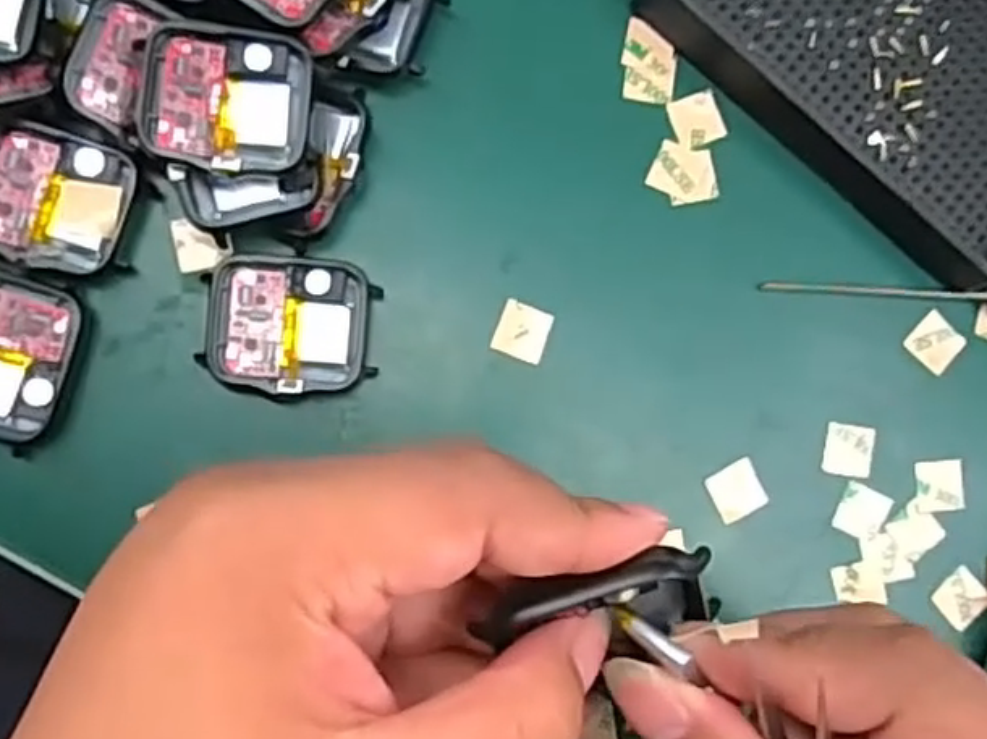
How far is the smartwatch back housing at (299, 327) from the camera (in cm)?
29.1
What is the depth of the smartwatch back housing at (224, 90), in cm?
27.0
